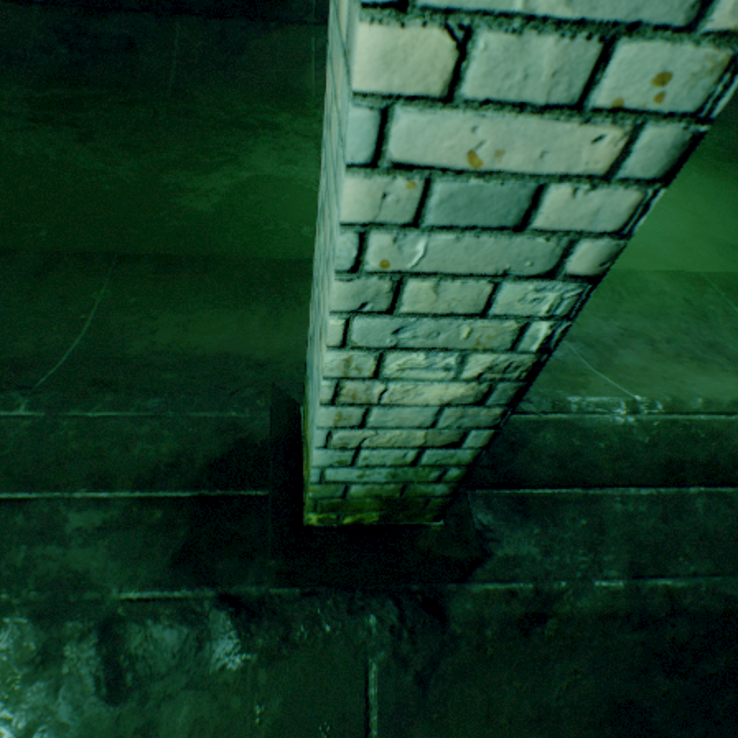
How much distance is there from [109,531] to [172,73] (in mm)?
4177

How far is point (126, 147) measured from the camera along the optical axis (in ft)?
12.7

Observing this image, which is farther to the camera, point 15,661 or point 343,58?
point 15,661

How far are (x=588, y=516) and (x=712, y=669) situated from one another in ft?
1.78

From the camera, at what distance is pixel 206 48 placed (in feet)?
14.6

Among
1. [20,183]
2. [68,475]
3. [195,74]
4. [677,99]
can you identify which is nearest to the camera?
[677,99]

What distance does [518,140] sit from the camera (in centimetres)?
64

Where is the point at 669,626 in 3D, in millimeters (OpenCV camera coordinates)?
(952, 810, 1871)

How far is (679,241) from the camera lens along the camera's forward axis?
4.07 metres

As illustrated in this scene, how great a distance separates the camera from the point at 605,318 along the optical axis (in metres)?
3.17

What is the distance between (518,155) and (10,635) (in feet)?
5.92

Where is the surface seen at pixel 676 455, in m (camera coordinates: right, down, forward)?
(1.21, 0.33, 2.26)

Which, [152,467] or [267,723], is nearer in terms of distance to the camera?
[267,723]

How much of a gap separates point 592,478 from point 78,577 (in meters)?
1.82

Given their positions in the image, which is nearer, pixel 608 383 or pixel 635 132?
pixel 635 132

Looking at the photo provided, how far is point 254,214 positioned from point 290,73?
188cm

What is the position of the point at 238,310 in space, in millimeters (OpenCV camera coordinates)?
(-717, -327, 2788)

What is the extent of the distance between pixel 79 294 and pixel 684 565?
9.66 ft

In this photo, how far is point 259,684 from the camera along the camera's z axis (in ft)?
5.33

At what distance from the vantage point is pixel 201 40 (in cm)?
444

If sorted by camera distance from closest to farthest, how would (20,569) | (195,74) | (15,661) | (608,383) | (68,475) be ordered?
(15,661) < (20,569) < (68,475) < (608,383) < (195,74)

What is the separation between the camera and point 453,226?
747 mm

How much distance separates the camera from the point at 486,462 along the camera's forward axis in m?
2.10
